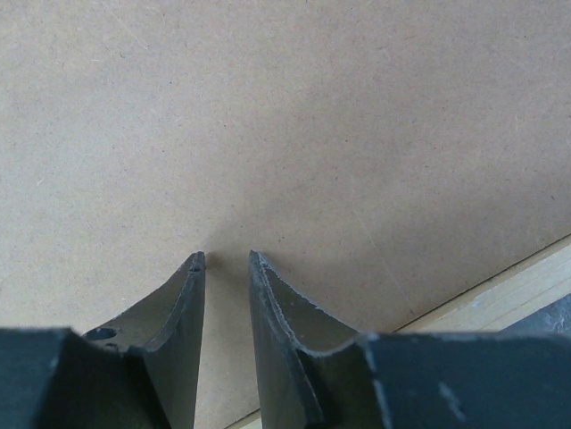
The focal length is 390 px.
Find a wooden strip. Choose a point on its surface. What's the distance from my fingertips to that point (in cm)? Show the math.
Where the fingertips would meet: pixel (226, 260), depth ~ 14.9 cm
Wooden strip: pixel (542, 279), depth ~ 13.9 cm
Ahead = object depth - fingertip depth = 13.9 - 14.9 = -1.0 cm
Right of the fingertips ~ 11.5 cm
Down from the fingertips ~ 0.6 cm
Distance = sqrt(ahead**2 + right**2 + down**2) = sqrt((-1.0)**2 + 11.5**2 + 0.6**2) = 11.6 cm
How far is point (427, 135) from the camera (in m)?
0.142
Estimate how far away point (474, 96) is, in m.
0.139
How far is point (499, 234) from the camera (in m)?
0.143
